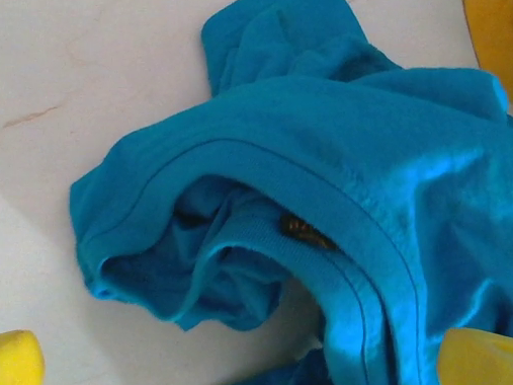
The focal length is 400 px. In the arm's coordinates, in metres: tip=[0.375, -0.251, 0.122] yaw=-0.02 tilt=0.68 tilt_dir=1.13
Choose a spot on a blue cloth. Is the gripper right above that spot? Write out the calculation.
Blue cloth: at (410, 165)
Going straight down, the gripper lands at: (184, 318)
Error right in the picture ≈ 0.053 m
Error up in the picture ≈ 0.048 m
Picture right, in the arm's axes = (cos(yaw), sin(yaw)) = (cos(-0.02), sin(-0.02)) = (1.000, -0.020)
Picture up, in the arm's axes = (-sin(yaw), cos(yaw)) = (0.020, 1.000)
Move = error right × picture right + error up × picture up = 0.053 × (1.000, -0.020) + 0.048 × (0.020, 1.000) = (0.054, 0.047) m
Target = tip + move = (0.375, -0.251) + (0.054, 0.047) = (0.429, -0.204) m
Distance to move = √(0.054² + 0.047²) = 0.072 m
Lined up (within 0.02 m)? 0.072 ≥ 0.02, so no
